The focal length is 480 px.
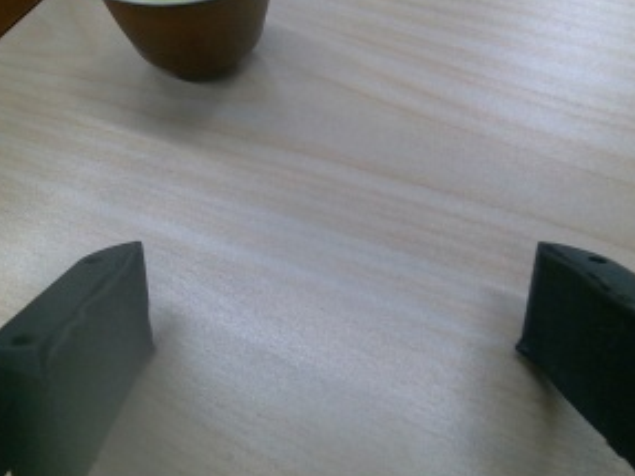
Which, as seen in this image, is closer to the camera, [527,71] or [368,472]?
[368,472]

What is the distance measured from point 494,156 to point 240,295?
76 mm

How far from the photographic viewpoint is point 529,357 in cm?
10.2

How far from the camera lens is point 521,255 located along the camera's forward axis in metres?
0.12

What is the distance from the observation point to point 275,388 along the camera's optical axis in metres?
0.10

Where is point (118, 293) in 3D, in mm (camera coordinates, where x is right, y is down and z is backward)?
(-32, 9, -76)

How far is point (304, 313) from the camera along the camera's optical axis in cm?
10.6

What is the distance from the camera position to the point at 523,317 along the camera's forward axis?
0.11 m

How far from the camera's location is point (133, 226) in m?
0.12

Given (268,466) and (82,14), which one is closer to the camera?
(268,466)

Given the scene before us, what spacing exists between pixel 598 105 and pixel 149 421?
141 millimetres

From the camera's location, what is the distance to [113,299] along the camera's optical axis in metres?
0.07

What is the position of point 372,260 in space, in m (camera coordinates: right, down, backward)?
(0.013, 0.005, -0.113)

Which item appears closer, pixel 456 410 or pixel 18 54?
pixel 456 410

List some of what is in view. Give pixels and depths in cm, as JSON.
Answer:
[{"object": "brown pod", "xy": [186, 14], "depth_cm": 10.8}]

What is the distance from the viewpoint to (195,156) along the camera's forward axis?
125 millimetres

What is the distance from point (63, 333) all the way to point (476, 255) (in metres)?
0.09

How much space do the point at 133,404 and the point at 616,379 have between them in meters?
0.09
